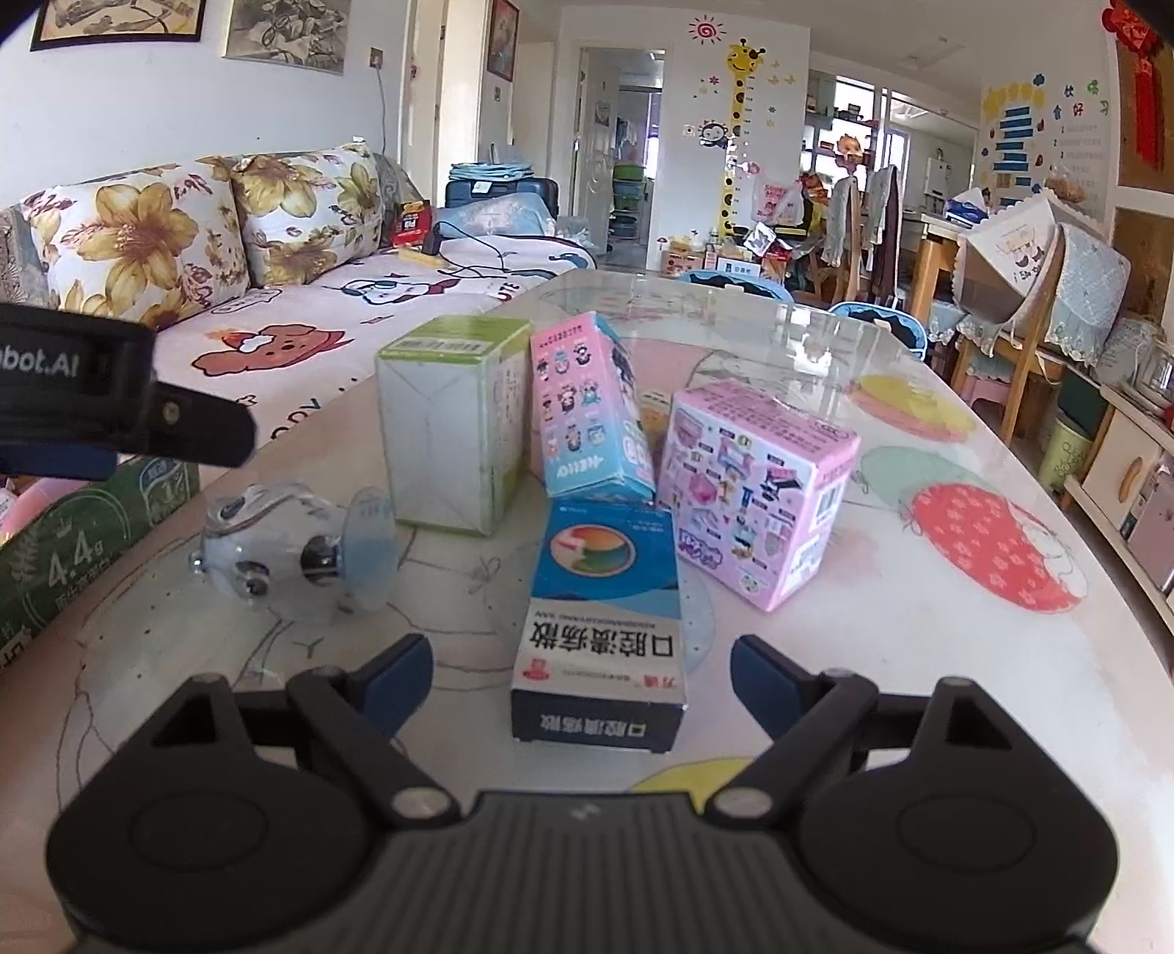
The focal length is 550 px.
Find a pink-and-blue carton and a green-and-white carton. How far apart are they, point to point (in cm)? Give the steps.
Pink-and-blue carton: pixel (587, 408), depth ≈ 20.8 cm
Green-and-white carton: pixel (451, 422), depth ≈ 19.7 cm
Offset across the image ≈ 5.1 cm
Depth offset = 20.8 - 19.7 = 1.1 cm
Straight-line distance = √(offset across the image² + depth offset²) = √(5.1² + 1.1²) = 5.2 cm
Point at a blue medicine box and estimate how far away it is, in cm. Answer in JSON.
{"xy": [604, 616], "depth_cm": 15.8}
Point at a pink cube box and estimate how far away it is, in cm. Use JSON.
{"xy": [756, 492], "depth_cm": 18.2}
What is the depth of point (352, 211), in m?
1.101
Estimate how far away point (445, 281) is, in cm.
108.6
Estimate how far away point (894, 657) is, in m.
0.179
